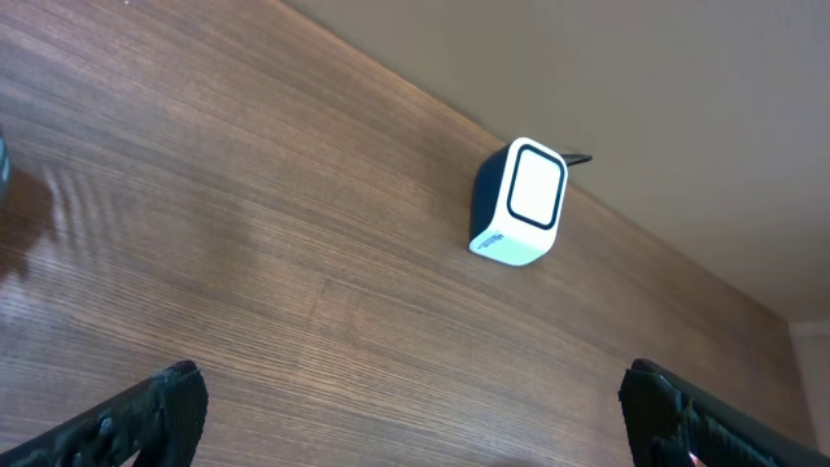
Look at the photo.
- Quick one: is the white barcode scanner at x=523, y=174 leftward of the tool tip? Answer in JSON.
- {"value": false}
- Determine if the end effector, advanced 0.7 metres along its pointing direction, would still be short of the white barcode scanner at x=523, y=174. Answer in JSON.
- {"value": false}
